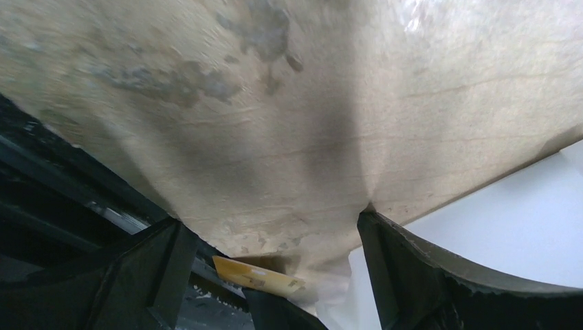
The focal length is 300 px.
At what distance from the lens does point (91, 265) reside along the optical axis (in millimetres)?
77

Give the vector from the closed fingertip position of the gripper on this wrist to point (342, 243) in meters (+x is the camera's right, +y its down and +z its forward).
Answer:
(0.034, 0.021, 0.024)

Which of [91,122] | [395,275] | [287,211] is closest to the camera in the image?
[91,122]

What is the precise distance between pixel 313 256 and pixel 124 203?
109 mm

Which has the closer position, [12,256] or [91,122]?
[91,122]

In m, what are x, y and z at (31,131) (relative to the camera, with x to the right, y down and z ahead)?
(-0.083, -0.011, 0.092)

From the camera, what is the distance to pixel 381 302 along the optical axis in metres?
0.12

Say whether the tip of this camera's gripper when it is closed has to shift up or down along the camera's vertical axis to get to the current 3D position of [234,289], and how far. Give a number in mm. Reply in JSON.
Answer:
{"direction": "down", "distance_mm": 66}

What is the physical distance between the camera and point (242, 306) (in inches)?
9.35

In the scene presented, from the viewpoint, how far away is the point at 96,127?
8.0 cm

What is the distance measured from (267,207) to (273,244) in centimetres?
3.9

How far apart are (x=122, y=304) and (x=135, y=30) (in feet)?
0.23

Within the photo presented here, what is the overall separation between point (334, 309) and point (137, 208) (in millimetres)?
174

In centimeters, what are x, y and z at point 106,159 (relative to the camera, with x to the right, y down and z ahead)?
(-5.8, -0.2, 9.0)

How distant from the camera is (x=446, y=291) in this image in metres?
0.07

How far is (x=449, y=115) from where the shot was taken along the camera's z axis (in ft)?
0.33

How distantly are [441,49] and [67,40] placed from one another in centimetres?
8.9

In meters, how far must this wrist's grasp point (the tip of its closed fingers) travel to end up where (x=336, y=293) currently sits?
0.12

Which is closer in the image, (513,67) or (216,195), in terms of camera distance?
(513,67)

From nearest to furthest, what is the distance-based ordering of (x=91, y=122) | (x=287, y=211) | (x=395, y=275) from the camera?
(x=91, y=122) → (x=395, y=275) → (x=287, y=211)

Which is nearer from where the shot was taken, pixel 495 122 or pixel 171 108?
pixel 171 108

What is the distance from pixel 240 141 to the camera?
0.307ft

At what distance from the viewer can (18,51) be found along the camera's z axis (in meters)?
0.06

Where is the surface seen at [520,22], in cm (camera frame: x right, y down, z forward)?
(5.9, -3.8, 7.7)

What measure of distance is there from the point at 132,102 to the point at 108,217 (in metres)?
0.07

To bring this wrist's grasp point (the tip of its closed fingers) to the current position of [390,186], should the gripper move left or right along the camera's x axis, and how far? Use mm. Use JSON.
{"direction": "right", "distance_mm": 50}

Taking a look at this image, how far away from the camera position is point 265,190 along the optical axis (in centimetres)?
11.8
